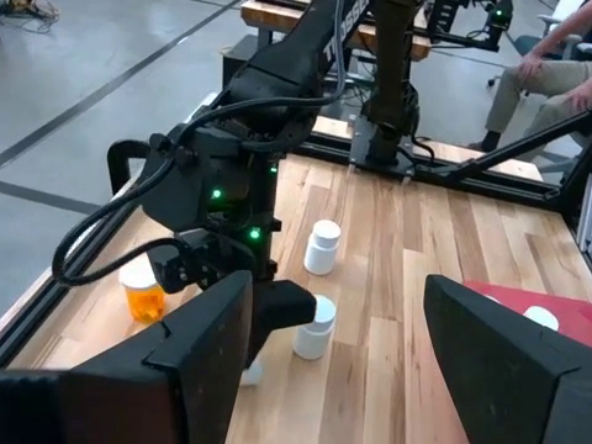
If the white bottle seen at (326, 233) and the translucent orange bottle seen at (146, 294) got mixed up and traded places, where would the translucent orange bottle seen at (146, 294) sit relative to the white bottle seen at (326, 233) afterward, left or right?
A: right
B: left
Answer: A: right
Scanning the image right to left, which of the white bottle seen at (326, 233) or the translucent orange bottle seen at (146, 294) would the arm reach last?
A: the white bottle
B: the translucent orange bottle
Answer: B: the translucent orange bottle
